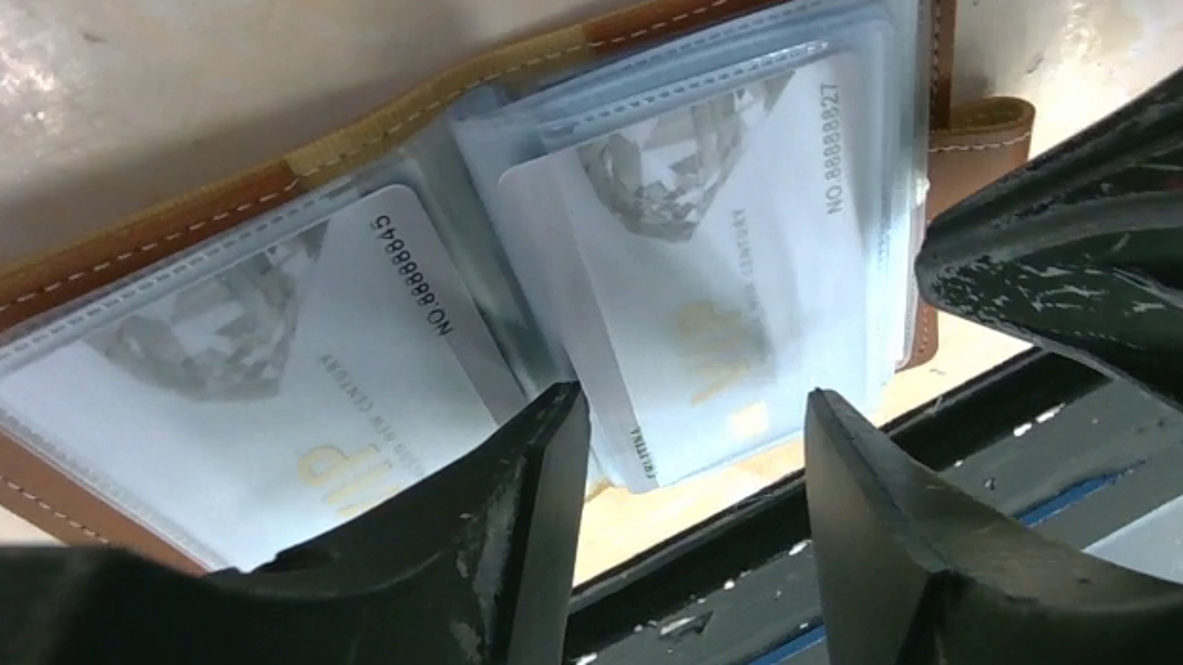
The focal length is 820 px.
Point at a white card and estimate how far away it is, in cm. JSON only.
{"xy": [249, 400], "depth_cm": 11.9}
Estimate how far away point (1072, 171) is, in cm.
10.6
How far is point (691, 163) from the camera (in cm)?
11.9
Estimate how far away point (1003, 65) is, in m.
0.147
